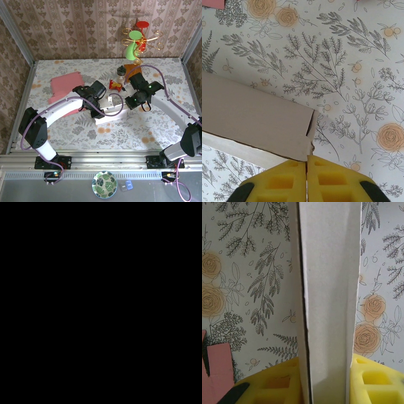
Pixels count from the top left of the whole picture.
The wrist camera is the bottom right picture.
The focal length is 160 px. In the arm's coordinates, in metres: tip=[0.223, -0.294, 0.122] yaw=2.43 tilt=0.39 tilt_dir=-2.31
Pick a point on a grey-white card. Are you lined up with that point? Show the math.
Grey-white card: at (330, 286)
Going straight down, the gripper lands at: (326, 363)
Offset right in the image ≈ 0.002 m
Offset up in the image ≈ 0.042 m
Image right, in the arm's axes = (cos(yaw), sin(yaw)) = (cos(2.43), sin(2.43)) = (-0.757, 0.653)
Image up, in the arm's axes = (-sin(yaw), cos(yaw)) = (-0.653, -0.757)
Move = offset right * image right + offset up * image up = 0.002 * (-0.757, 0.653) + 0.042 * (-0.653, -0.757) = (-0.029, -0.030) m
Goal = tip + move = (0.223, -0.294) + (-0.029, -0.030) = (0.194, -0.324) m
Distance to move = sqrt((-0.029)^2 + (-0.030)^2) = 0.042 m
Lined up (within 0.02 m)? 0.042 >= 0.02, so no
